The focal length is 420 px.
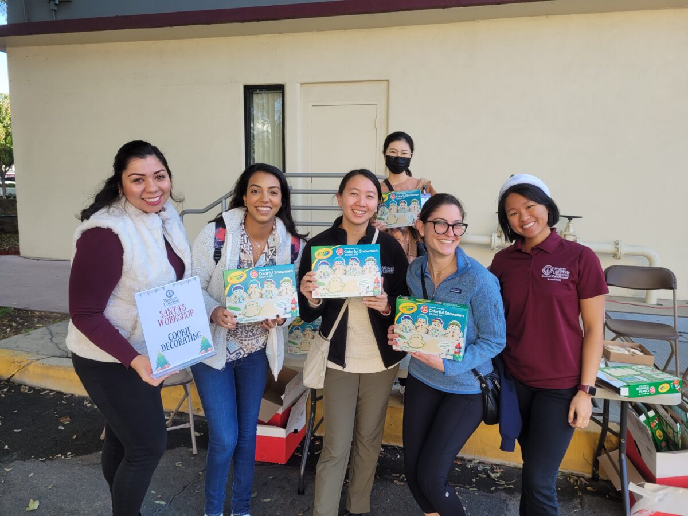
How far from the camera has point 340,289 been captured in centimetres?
202

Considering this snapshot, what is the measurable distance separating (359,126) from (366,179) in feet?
15.5

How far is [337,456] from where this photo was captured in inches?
85.9

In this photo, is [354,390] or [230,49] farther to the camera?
[230,49]

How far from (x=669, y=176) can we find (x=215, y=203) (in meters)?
5.87

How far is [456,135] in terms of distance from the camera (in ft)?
20.1

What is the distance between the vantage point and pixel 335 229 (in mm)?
2221

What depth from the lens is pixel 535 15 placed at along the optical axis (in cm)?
563

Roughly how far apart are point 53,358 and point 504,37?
6639mm

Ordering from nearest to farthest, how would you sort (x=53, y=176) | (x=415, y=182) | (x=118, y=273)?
(x=118, y=273) < (x=415, y=182) < (x=53, y=176)

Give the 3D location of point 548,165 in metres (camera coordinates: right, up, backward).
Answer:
(2.85, 1.29, -5.89)

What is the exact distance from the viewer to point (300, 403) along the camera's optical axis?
2959mm

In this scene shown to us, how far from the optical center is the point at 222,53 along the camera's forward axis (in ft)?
22.6

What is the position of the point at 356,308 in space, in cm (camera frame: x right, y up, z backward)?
(6, -26, -218)

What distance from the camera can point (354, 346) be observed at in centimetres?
217

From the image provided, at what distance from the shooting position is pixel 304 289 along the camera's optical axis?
6.81 ft

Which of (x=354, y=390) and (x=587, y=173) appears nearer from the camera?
(x=354, y=390)

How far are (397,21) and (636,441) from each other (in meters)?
5.64

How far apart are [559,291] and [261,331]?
147cm

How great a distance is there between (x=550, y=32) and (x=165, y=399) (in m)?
6.37

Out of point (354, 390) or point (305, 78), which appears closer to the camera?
point (354, 390)

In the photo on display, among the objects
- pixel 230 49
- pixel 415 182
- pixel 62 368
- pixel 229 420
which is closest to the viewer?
pixel 229 420

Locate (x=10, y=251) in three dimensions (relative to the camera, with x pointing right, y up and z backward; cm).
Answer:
(-741, 13, -939)
